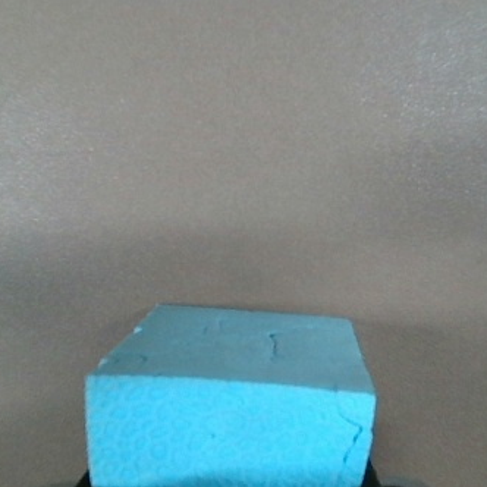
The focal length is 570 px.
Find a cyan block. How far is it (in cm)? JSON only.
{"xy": [231, 417], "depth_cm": 11.5}
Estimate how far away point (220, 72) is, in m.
0.164
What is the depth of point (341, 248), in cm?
16.9
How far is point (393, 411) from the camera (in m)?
0.174
